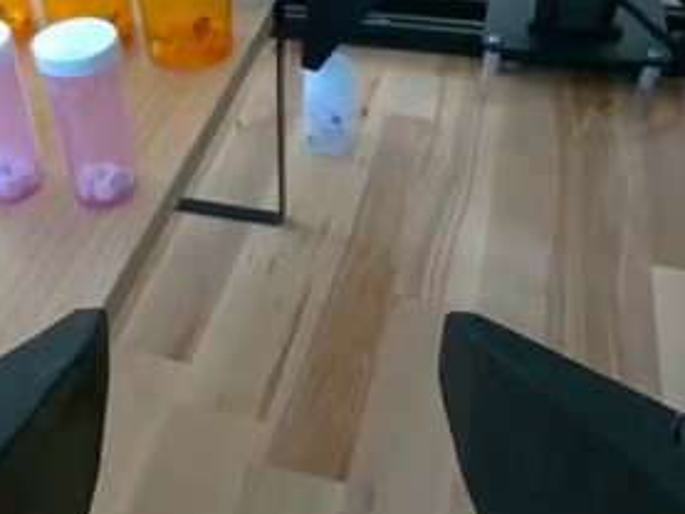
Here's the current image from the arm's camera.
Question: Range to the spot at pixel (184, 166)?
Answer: about 11.6 inches

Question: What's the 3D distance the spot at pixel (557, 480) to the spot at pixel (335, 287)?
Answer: about 14.4 inches

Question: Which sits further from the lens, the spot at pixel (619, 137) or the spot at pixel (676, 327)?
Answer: the spot at pixel (619, 137)

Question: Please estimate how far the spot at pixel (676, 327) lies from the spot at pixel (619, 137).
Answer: about 6.5 inches

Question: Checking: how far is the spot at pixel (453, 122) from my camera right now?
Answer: about 22.2 inches

